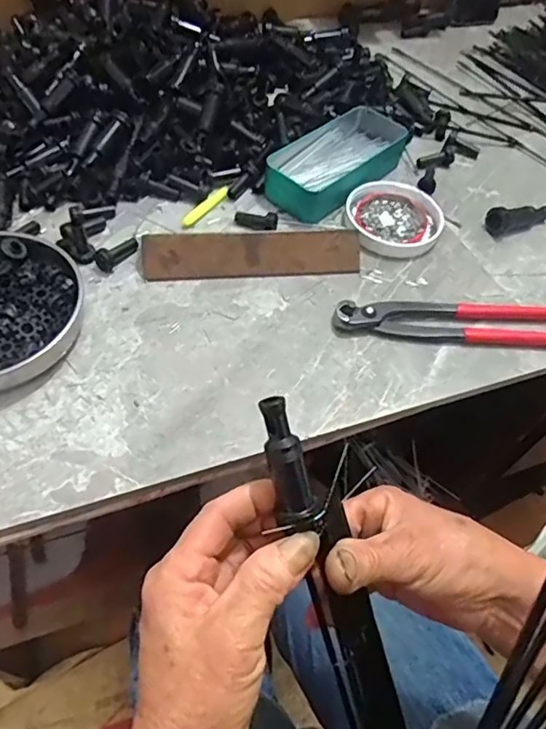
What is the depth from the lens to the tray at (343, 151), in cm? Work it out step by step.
Edges: (273, 204), (394, 120)
Actual size parallel to the image plane ≈ 14.3 cm
Size in pixels = √((394 - 273)² + (204 - 120)²) = 147 px
Focal length ≈ 540 px
Depth = focal length × actual size / size in pixels = 540 × 14.3 / 147 = 52.5 cm
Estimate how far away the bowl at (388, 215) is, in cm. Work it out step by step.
Edges: (345, 219), (444, 219)
Actual size parallel to the image plane ≈ 9.3 cm
Size in pixels = 444 - 345 = 99 px
Depth = focal length × actual size / size in pixels = 540 × 9.3 / 99 = 50.7 cm
